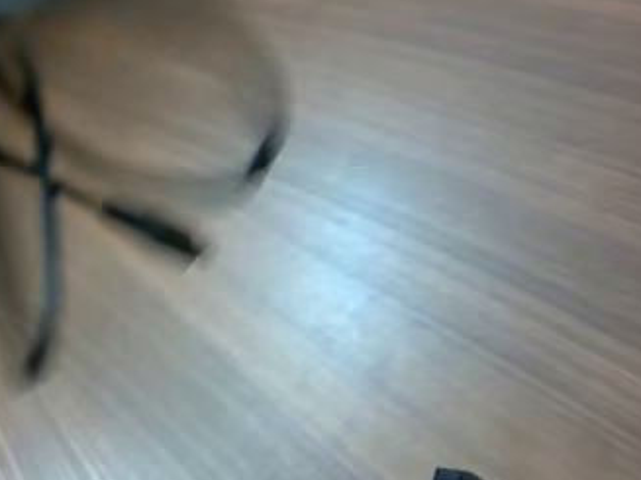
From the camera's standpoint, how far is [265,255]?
1.630 ft

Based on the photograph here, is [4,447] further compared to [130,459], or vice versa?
[4,447]

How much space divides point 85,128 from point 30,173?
8.4 centimetres

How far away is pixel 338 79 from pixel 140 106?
0.218 m

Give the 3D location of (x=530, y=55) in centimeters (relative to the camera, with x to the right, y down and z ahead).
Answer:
(14.2, -12.7, 47.1)

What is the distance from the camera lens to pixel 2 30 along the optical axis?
773 millimetres

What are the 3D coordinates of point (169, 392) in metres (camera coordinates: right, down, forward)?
(-0.119, 0.120, 0.484)

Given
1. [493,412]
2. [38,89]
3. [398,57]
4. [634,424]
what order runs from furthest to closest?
1. [38,89]
2. [398,57]
3. [493,412]
4. [634,424]

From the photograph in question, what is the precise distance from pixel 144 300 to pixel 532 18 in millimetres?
366

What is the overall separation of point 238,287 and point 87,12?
44.9 cm

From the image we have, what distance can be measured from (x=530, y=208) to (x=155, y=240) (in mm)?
304

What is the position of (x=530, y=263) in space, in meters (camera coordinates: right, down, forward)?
(0.126, 0.015, 0.415)

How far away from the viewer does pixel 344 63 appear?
540mm

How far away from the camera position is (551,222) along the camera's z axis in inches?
16.53

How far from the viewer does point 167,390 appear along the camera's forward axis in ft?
1.593

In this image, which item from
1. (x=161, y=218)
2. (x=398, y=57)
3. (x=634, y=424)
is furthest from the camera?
(x=161, y=218)

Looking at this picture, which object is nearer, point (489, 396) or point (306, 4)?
point (489, 396)

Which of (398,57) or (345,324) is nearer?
(345,324)

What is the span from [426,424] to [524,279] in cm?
10.7

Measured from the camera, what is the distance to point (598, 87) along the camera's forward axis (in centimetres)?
44.2

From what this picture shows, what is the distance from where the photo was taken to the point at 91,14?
0.733 m

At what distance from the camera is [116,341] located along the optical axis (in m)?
0.525

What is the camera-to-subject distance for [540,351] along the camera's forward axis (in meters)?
0.392
